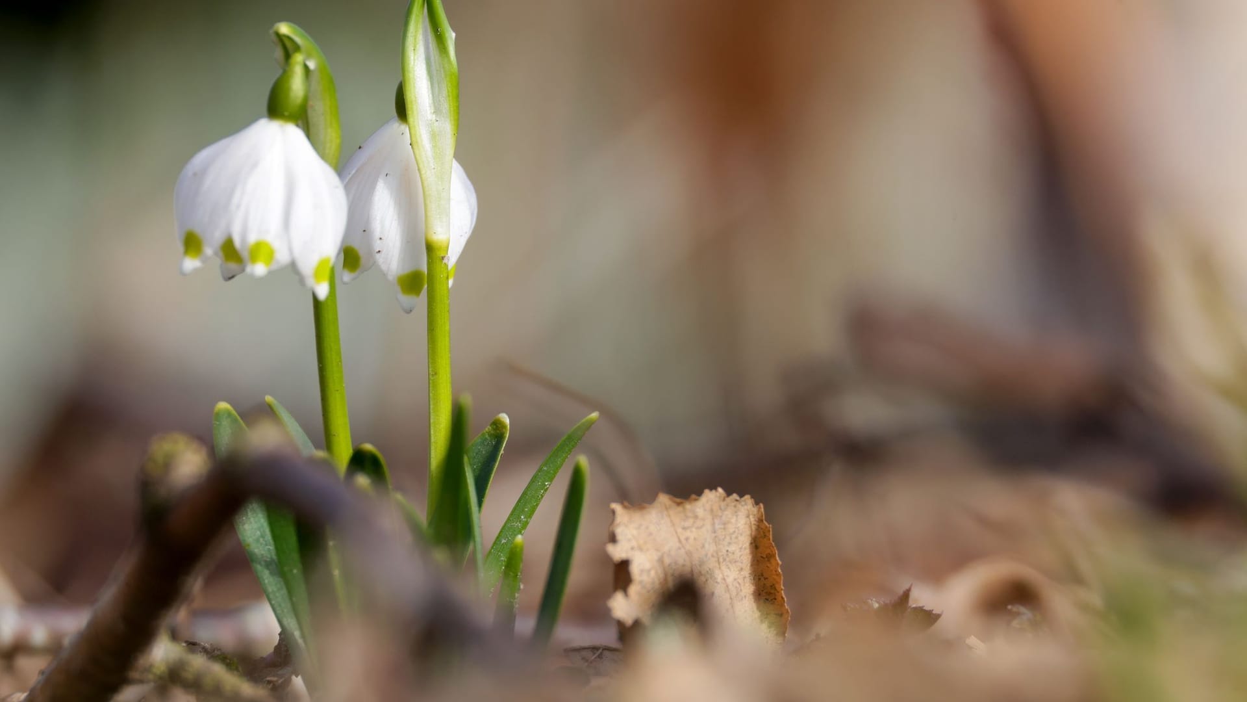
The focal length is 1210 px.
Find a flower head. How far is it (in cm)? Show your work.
Pixel: (264, 196)
Edges: (249, 271), (296, 54)
Size in pixels = √((296 - 249)² + (271 - 54)²) = 222 px
Real size ≈ 2.8 cm
Distance = focal length × real size / size in pixels = 1210 × 2.8 / 222 = 15.3 cm
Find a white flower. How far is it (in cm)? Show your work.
Pixel: (397, 212)
Edges: (387, 123), (406, 310)
Size in pixels = √((406 - 387)² + (310 - 123)²) = 188 px
Real size ≈ 2.7 cm
Distance = focal length × real size / size in pixels = 1210 × 2.7 / 188 = 17.4 cm
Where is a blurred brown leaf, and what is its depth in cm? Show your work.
Pixel: (699, 558)
Edges: (611, 539), (782, 582)
Size in pixels = √((782 - 611)² + (582 - 539)²) = 176 px
Real size ≈ 2.3 cm
Distance = focal length × real size / size in pixels = 1210 × 2.3 / 176 = 15.8 cm
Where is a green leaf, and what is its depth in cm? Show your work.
Pixel: (257, 532)
Edges: (217, 405), (302, 650)
Size in pixels = √((302 - 217)² + (650 - 405)²) = 259 px
Real size ≈ 3.4 cm
Distance = focal length × real size / size in pixels = 1210 × 3.4 / 259 = 15.9 cm
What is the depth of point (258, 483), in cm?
10.2
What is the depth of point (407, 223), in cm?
17.3
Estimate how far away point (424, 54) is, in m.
0.164
